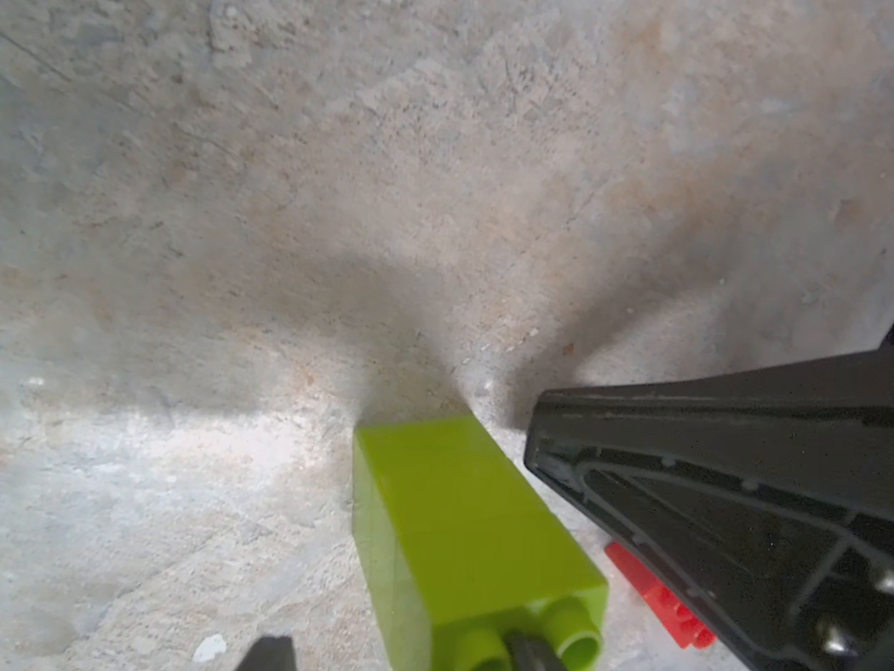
What distance along the pointing axis separates the jaws from the lime-green stem located at x=458, y=548?
Around 0.8 cm

The lime-green stem located at x=458, y=548 — how much sideways and how much up or down to line up?
0.9 cm right, 1.4 cm up

